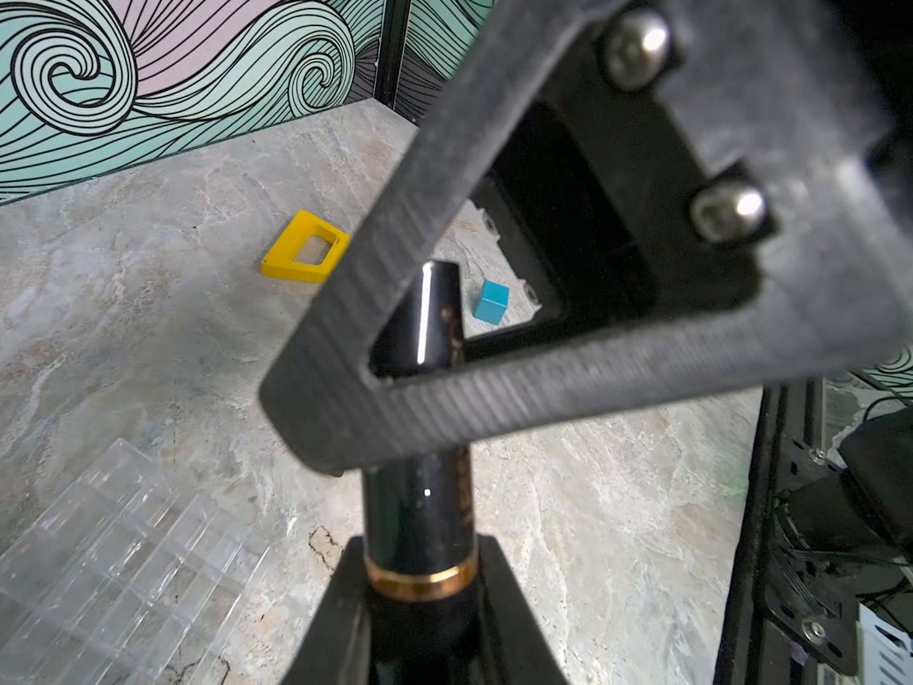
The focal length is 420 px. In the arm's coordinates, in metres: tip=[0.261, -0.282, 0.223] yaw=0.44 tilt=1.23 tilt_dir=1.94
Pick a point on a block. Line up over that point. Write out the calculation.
Block: pixel (278, 265)
Where the gripper would land: (422, 556)
Gap right in the image: about -0.111 m
Gap up in the image: about 0.302 m
Image right, in the arm's axes = (cos(yaw), sin(yaw)) = (cos(0.44), sin(0.44)) = (0.905, 0.426)
Image up, in the arm's axes = (-sin(yaw), cos(yaw)) = (-0.426, 0.905)
Move = gap right * image right + gap up * image up = -0.111 * (0.905, 0.426) + 0.302 * (-0.426, 0.905) = (-0.229, 0.226) m
Goal = tip + move = (0.261, -0.282) + (-0.229, 0.226) = (0.032, -0.056) m
Length of the move = sqrt((-0.229)^2 + 0.226^2) = 0.322 m
Lined up already (within 0.02 m)? 0.322 >= 0.02, so no
